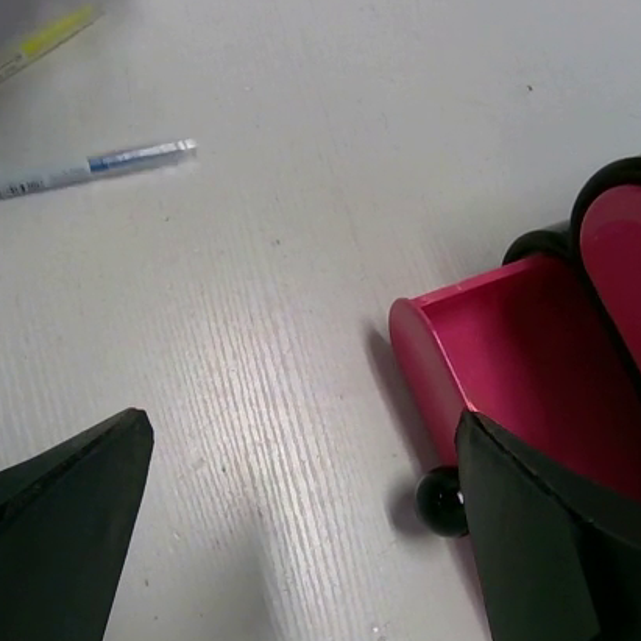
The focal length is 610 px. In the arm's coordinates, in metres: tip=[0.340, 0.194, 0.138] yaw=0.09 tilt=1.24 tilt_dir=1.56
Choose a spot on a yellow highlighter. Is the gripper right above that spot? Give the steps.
Yellow highlighter: at (35, 46)
Spot straight below the gripper: (232, 489)
Offset right in the picture: about -0.112 m
Offset up in the picture: about 0.208 m
Picture right, in the arm's axes = (cos(yaw), sin(yaw)) = (cos(0.09), sin(0.09)) = (0.996, 0.090)
Picture up, in the arm's axes = (-sin(yaw), cos(yaw)) = (-0.090, 0.996)
Move = offset right * picture right + offset up * picture up = -0.112 * (0.996, 0.090) + 0.208 * (-0.090, 0.996) = (-0.130, 0.197) m
Target = tip + move = (0.340, 0.194) + (-0.130, 0.197) = (0.210, 0.391) m
Length of the move = sqrt((-0.130)^2 + 0.197^2) = 0.236 m
Lined up (within 0.02 m)? 0.236 >= 0.02, so no
